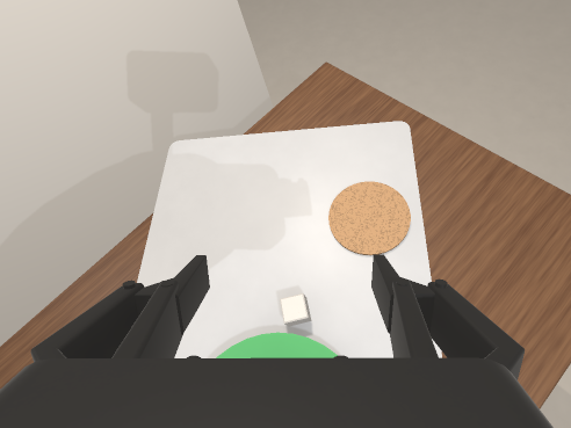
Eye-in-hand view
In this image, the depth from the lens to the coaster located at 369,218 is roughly 42 centimeters.
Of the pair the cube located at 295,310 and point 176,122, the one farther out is point 176,122.
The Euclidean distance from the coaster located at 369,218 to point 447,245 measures 10 centimeters.
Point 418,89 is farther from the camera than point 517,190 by 97 centimeters.
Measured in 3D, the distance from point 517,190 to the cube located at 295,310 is 31 centimeters.
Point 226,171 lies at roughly 50 centimeters from the camera.
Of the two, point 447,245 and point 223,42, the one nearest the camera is point 447,245.
